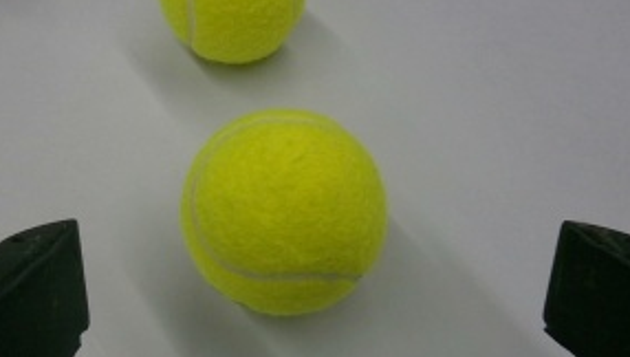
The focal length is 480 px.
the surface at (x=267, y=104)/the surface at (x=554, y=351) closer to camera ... the surface at (x=554, y=351)
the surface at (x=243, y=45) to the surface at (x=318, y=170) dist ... 10 cm
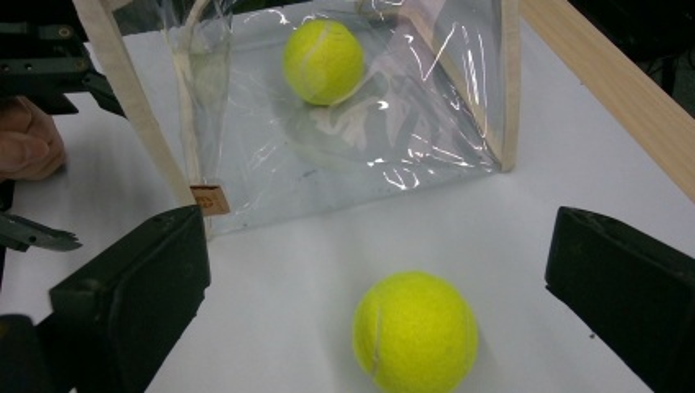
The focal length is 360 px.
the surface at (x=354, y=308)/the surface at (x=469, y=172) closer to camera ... the surface at (x=354, y=308)
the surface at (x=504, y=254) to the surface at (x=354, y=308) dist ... 11 cm
